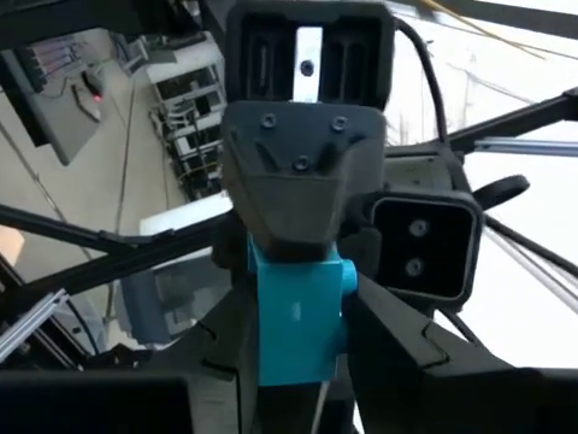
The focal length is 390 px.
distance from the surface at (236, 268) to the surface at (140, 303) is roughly 7.4 ft
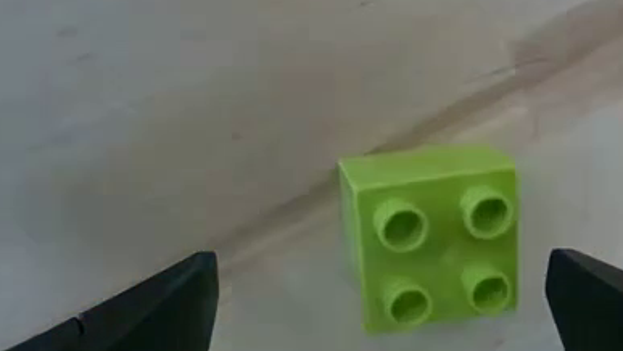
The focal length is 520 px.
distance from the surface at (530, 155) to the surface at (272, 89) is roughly 0.2 ft
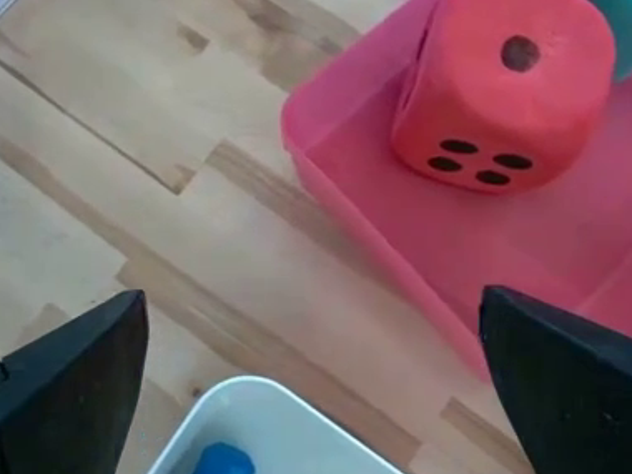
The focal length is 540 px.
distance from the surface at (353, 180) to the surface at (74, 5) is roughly 0.7 ft
